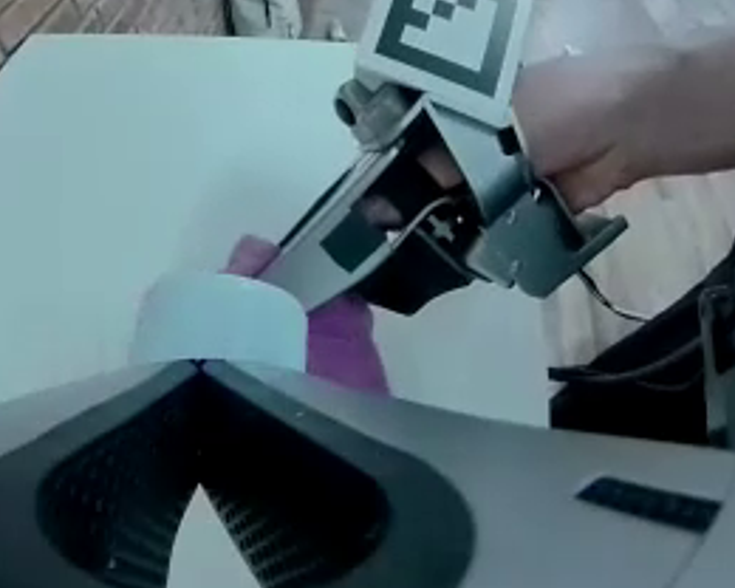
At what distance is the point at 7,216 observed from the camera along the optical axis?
296mm

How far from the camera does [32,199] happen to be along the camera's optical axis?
30.8 centimetres

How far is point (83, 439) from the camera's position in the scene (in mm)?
64

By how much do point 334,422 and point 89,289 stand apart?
0.299 metres

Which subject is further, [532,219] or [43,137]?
[43,137]

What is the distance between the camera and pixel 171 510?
103mm

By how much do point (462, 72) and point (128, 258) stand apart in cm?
28.6

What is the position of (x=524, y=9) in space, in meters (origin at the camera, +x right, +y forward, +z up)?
(0.074, 0.162, 0.110)

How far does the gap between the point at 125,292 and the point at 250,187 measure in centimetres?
14.2

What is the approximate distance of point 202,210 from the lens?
1.131ft

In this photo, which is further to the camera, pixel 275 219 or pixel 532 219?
pixel 275 219

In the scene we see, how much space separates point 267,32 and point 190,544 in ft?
5.173

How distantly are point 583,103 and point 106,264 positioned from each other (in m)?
0.337

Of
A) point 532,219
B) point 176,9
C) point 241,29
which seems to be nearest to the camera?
point 532,219

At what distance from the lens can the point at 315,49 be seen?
17.34 inches

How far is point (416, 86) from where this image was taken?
6.30 inches

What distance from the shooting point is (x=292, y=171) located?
37.7cm

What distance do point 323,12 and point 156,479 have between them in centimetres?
220.7

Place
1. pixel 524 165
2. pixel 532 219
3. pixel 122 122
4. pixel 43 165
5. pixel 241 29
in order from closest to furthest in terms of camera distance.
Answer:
1. pixel 524 165
2. pixel 532 219
3. pixel 43 165
4. pixel 122 122
5. pixel 241 29

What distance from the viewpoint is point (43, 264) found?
29.3 centimetres

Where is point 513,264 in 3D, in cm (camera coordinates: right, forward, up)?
(6.6, 20.7, 1.1)

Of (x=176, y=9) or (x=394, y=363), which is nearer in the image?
(x=394, y=363)

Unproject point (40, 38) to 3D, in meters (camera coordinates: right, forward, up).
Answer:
(-0.420, 0.384, 0.332)
